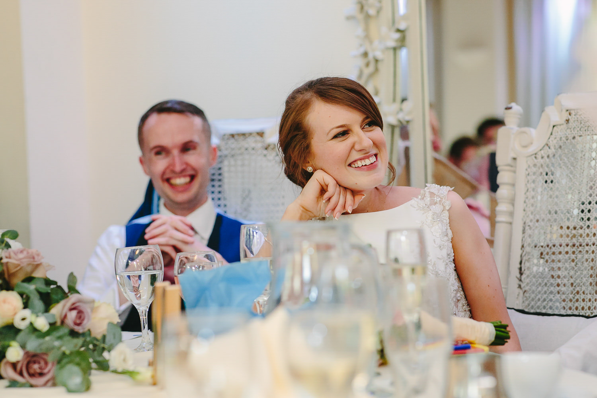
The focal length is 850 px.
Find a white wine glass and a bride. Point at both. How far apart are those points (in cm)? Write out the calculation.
White wine glass: pixel (139, 281), depth ≈ 125.1 cm
Bride: pixel (373, 208), depth ≈ 170.0 cm
Gap in the image plane ≈ 40.0 cm
Depth gap = 170.0 − 125.1 = 44.9 cm
Total distance = √(gap in the image plane² + depth gap²) = √(40.0² + 44.9²) = 60.1 cm
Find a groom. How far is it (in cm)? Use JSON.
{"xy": [168, 201], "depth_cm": 221.5}
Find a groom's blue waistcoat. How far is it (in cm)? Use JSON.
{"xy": [215, 241], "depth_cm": 216.1}
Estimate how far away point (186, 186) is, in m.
2.172
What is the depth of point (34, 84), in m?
2.229
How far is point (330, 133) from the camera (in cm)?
162.7
